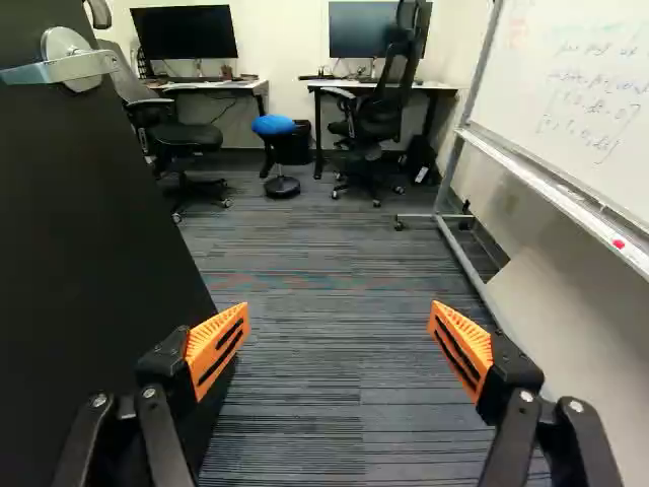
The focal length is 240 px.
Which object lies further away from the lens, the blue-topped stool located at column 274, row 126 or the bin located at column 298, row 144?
bin
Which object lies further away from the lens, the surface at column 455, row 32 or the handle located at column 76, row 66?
surface at column 455, row 32
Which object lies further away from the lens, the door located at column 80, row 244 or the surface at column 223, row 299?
surface at column 223, row 299
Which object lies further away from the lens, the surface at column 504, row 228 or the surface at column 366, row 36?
surface at column 366, row 36
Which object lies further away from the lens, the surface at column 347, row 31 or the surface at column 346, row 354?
surface at column 347, row 31
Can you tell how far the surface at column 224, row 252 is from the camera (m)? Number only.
1.56
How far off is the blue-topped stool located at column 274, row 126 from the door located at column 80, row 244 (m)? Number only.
1.64
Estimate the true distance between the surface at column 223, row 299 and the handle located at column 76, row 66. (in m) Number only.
1.10
